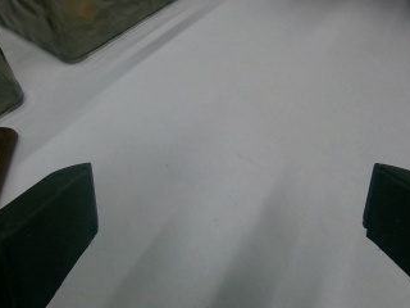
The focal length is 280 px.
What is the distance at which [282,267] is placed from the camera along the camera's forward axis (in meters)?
0.130

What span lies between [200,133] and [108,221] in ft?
0.237

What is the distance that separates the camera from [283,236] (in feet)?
0.457

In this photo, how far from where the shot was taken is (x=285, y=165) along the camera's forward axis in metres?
0.165

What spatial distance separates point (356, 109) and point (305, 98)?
3.8cm

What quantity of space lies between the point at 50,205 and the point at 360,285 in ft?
0.449

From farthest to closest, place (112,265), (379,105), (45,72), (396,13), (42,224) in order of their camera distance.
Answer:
1. (396,13)
2. (379,105)
3. (45,72)
4. (112,265)
5. (42,224)

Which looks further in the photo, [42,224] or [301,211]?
[301,211]

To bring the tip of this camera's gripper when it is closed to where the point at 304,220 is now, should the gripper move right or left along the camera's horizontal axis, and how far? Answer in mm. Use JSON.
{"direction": "right", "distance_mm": 43}

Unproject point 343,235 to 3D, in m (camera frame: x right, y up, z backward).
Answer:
(0.072, -0.042, -0.144)

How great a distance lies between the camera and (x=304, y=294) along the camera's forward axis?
12.5 cm

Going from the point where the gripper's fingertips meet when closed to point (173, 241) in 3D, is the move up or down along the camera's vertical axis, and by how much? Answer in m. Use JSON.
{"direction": "down", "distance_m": 0.034}

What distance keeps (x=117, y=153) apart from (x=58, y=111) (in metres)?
0.048

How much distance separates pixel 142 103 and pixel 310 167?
111 millimetres

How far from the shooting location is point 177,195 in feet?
0.475

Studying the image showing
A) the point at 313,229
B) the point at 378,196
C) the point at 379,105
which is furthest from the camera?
the point at 379,105

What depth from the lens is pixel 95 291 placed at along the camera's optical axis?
115 mm

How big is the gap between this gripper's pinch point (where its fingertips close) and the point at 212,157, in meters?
0.048

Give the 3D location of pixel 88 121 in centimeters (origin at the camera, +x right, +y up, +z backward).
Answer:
(-6.9, 1.9, -16.5)

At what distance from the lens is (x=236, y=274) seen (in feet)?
0.414

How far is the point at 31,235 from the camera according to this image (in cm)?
5.8

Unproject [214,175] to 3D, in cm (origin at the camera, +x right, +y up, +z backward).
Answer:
(0.5, -1.2, -15.5)

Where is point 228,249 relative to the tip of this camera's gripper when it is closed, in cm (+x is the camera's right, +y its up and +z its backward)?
(0.2, -3.8, -1.9)

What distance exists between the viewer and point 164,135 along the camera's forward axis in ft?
0.544

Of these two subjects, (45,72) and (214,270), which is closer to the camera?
(214,270)

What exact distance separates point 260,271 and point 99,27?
0.184m

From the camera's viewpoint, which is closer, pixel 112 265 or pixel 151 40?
pixel 112 265
